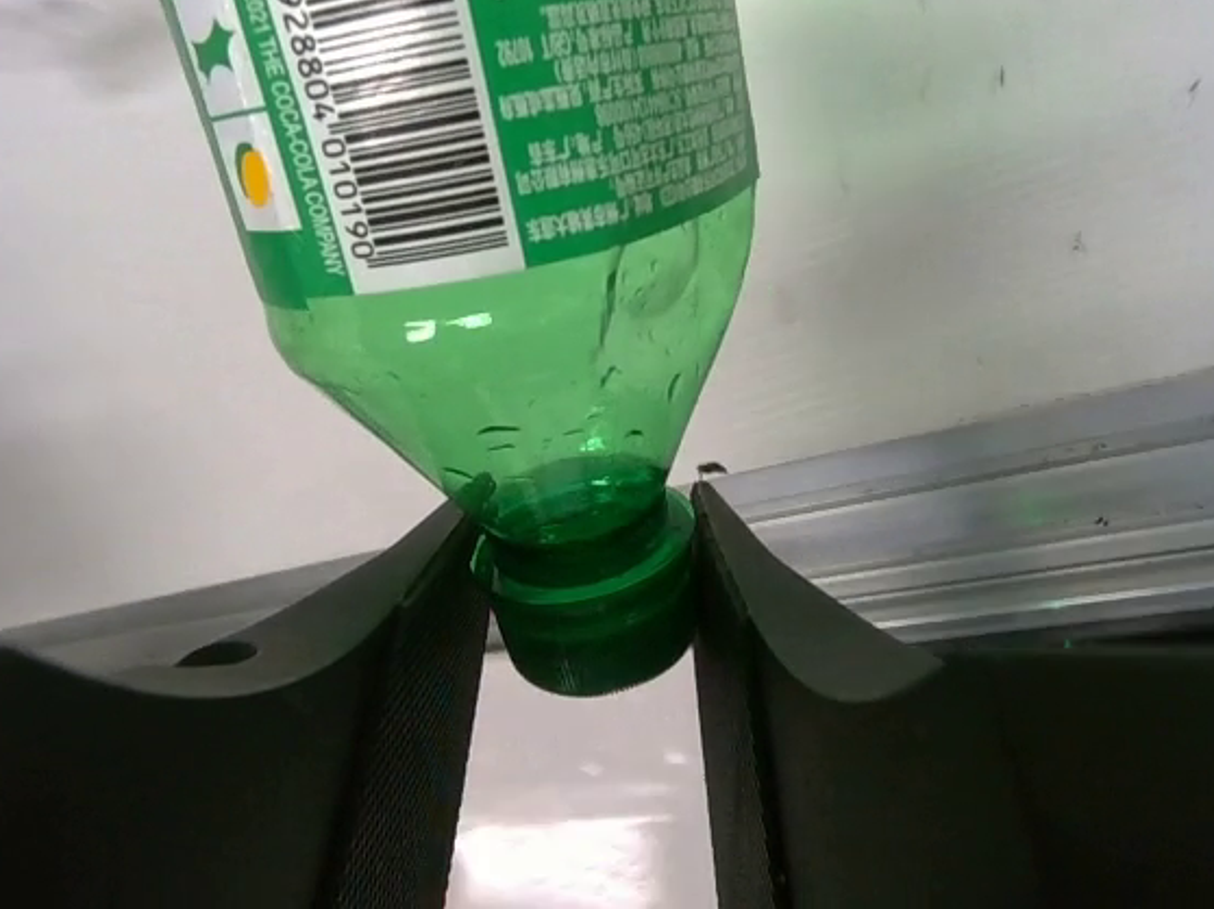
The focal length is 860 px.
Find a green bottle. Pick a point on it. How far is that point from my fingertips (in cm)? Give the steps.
Where the fingertips would meet: pixel (593, 495), depth ~ 14.9 cm
Green bottle: pixel (466, 77), depth ~ 7.4 cm
Forward = object depth - fingertip depth = 7.4 - 14.9 = -7.5 cm
Right of the fingertips ~ -0.8 cm
Down from the fingertips ~ -4.5 cm
Straight-line distance = sqrt(forward**2 + right**2 + down**2) = sqrt((-7.5)**2 + (-0.8)**2 + (-4.5)**2) = 8.8 cm
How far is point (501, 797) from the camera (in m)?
0.43
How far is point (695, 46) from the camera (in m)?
0.09
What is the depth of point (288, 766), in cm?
6.1
